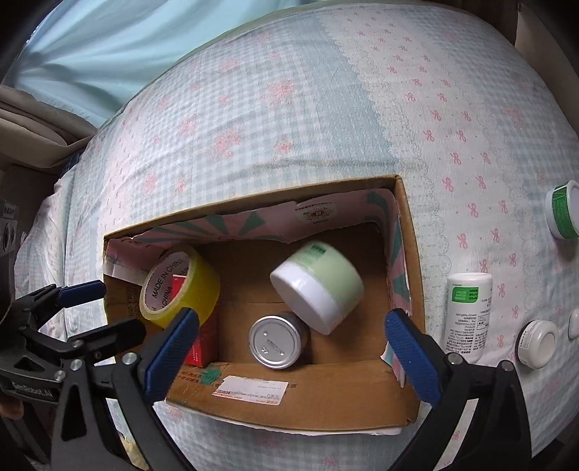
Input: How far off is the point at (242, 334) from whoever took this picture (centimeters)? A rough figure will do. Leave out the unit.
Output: 24
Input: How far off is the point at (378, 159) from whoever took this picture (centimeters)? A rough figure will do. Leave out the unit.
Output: 21
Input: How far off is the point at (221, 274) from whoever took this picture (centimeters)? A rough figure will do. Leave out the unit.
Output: 25
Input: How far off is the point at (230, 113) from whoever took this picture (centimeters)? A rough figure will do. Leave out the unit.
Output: 28
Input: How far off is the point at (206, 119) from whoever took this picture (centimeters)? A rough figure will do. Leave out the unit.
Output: 30
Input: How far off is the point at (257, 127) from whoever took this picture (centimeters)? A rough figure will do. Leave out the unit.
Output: 26
